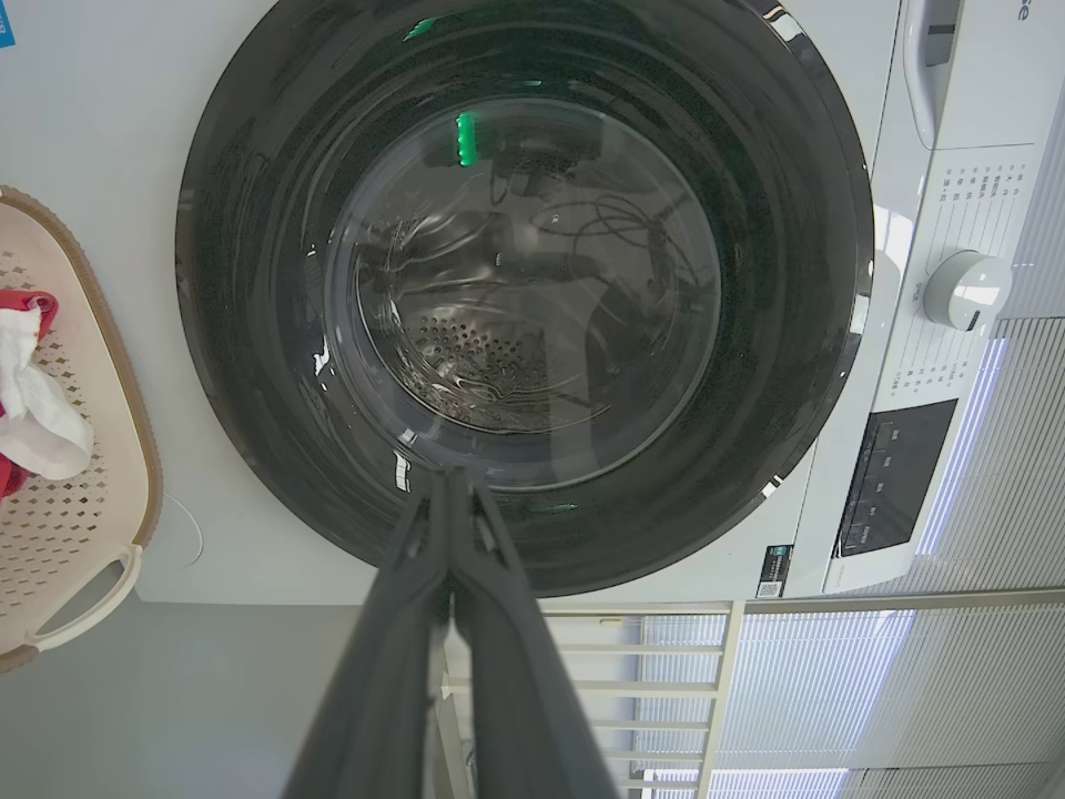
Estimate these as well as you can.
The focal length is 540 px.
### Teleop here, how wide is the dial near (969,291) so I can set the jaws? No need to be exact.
5 cm

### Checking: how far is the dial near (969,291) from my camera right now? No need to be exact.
35 cm

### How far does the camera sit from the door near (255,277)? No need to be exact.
37 cm

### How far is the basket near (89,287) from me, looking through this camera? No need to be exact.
40 cm

